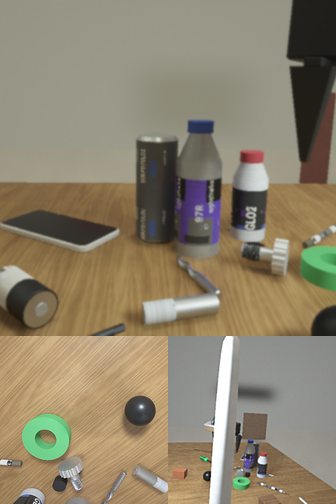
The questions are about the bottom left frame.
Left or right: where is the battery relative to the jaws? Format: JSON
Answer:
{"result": "right"}
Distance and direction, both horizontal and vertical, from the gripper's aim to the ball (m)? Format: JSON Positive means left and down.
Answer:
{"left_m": -0.047, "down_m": -0.044}
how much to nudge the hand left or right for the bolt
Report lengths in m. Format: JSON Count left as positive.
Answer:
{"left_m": 0.046}
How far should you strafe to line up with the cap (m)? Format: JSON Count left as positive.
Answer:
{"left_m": 0.072}
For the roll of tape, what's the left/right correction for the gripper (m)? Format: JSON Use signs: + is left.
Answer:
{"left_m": 0.097}
